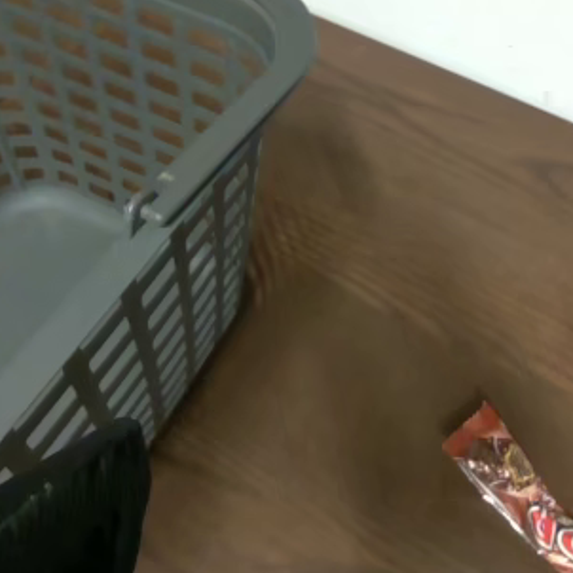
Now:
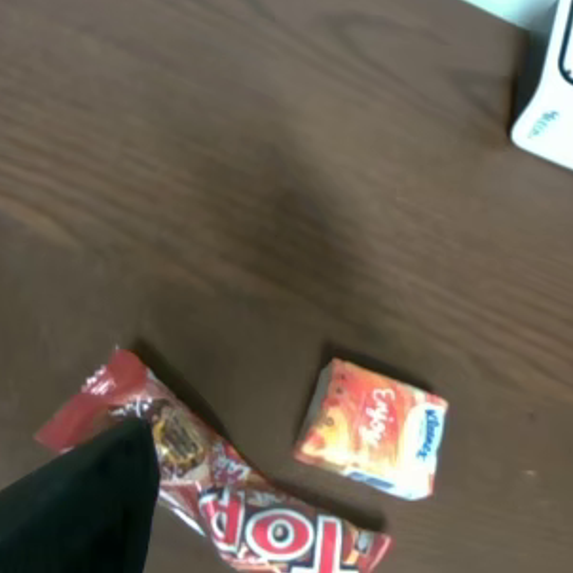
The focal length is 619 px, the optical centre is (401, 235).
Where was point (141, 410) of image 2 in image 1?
[496, 443]
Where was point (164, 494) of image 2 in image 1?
[498, 500]
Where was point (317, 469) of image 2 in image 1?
out of view
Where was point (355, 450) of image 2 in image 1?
out of view
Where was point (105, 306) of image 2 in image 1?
[465, 379]
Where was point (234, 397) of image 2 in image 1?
[543, 452]
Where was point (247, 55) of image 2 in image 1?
[549, 223]
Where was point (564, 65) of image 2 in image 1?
out of view
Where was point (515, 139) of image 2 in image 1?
out of view
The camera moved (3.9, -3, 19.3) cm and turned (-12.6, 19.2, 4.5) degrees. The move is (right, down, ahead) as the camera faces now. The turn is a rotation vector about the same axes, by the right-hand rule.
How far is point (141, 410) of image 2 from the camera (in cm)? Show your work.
Same point in image 1: (496, 443)
Lens distortion: small
With the camera's turn undone = (496, 443) rotated by (12.6, -19.2, -4.5) degrees = (297, 299)
Shift in x = 297 − 141 = 156 px
Pixels from centre = 297 − 401 = -104 px
Depth = (focal length × move right − pixels from centre × move ahead) ÷ shift = (619 × 3.9 − (-104) × 19.3) ÷ 156 = (2414.1 − (-2007.2)) ÷ 156 = 4421.3 ÷ 156 = 28.3 cm
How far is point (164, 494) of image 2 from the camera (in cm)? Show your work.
Same point in image 1: (498, 500)
Lens distortion: small
With the camera's turn undone = (498, 500) rotated by (12.6, -19.2, -4.5) degrees = (303, 350)
Shift in y = 350 − 494 = -144 px
Pixels from centre = 350 − 235 = 115 px
Depth = (focal length × move down − pixels from centre × move ahead) ÷ shift = (619 × (-3) − 115 × 19.3) ÷ (-144) = (-1857 − 2219.5) ÷ (-144) = -4076.5 ÷ (-144) = 28.3 cm
